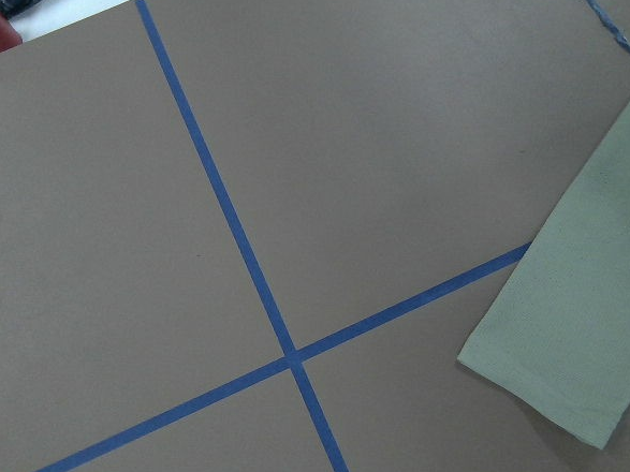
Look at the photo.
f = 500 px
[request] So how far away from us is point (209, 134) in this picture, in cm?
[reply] 46.2 cm.
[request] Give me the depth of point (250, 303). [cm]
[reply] 41.3 cm.
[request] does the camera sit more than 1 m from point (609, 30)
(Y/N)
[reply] N.
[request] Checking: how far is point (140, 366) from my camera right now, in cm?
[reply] 40.1 cm.
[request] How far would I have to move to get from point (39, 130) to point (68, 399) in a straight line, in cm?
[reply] 25.2 cm.
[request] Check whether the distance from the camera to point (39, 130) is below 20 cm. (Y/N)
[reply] N.
